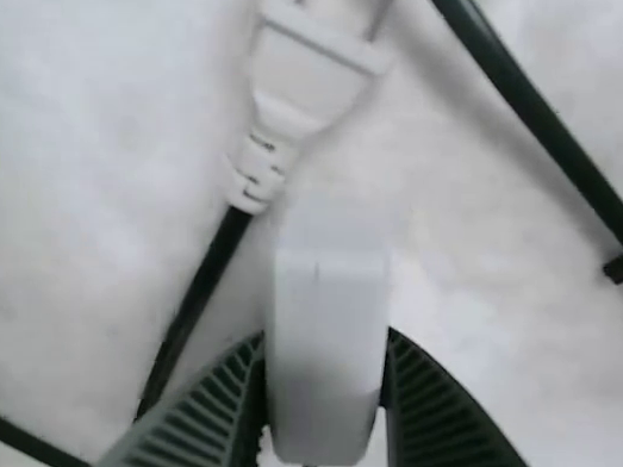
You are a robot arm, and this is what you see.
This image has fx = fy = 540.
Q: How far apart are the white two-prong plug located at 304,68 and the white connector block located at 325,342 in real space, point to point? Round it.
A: 2 in.
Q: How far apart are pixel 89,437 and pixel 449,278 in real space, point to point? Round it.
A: 4 in.
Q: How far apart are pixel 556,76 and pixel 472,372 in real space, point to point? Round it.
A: 3 in.
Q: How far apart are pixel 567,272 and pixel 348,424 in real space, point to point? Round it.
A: 2 in.
